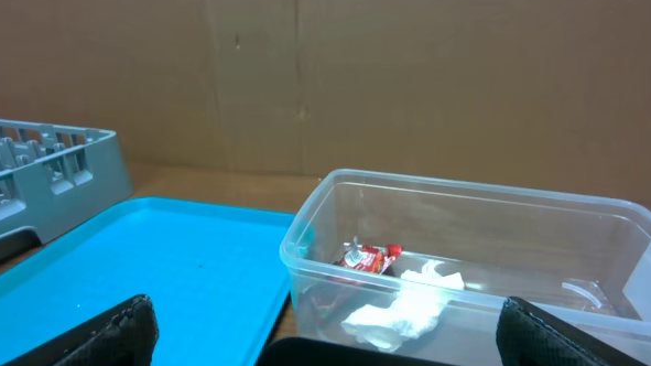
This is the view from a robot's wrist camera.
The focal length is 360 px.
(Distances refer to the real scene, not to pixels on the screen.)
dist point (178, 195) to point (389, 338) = 43.0 cm
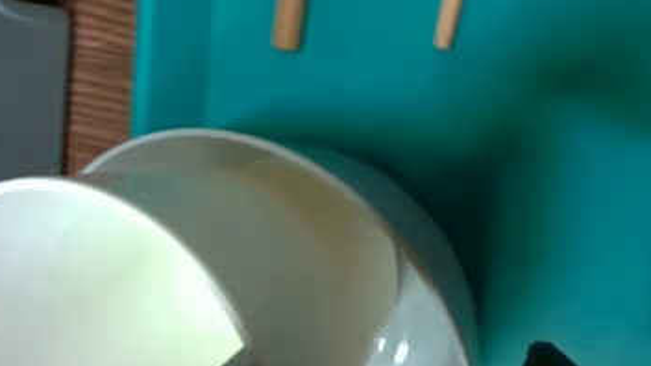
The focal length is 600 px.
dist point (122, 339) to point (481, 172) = 9.3 cm
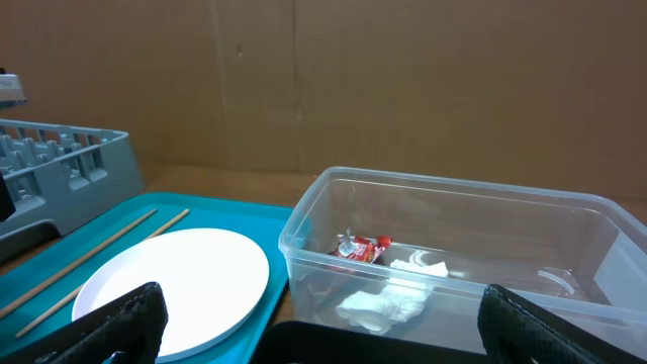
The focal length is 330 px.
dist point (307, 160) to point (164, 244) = 31.2 cm
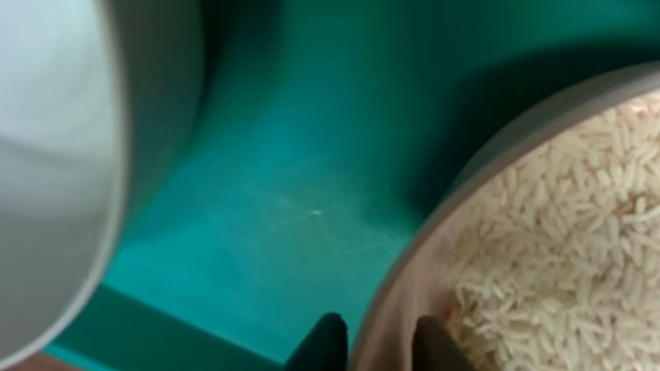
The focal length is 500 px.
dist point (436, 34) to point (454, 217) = 3.7 cm
